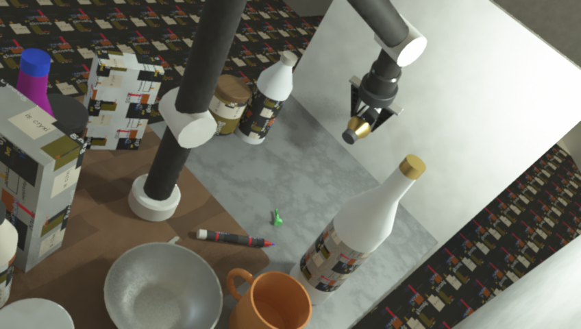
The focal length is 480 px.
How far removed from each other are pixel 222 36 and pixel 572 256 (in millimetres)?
666

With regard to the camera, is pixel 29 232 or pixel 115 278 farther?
pixel 115 278

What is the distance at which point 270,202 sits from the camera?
894 mm

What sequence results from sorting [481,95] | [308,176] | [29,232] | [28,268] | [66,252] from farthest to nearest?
[308,176] → [481,95] → [66,252] → [28,268] → [29,232]

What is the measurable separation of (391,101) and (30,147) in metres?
0.59

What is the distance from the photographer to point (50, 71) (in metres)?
2.19

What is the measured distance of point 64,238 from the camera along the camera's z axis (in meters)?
0.66

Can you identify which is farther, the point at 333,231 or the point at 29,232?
the point at 333,231

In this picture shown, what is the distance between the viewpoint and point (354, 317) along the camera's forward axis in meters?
0.80

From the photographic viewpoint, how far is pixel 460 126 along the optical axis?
0.94 metres

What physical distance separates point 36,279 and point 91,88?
0.28 meters

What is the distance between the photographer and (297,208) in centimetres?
91.4

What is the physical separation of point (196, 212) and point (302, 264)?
195 millimetres

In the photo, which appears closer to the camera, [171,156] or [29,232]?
[29,232]

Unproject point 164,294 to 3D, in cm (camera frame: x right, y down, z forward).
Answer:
(-17.5, 18.0, 66.7)

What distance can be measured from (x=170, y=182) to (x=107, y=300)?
19.2 cm

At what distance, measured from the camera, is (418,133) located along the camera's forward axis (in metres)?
1.00

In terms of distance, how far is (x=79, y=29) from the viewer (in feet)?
8.17

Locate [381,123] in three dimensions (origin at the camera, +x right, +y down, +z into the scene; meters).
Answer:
(0.175, -0.080, 0.924)

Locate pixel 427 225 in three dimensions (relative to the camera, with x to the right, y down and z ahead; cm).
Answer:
(29.7, 13.3, 104.7)

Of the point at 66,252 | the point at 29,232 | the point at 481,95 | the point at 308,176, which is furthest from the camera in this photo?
the point at 308,176

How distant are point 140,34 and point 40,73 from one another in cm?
231.0

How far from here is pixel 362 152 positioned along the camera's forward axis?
3.617 feet
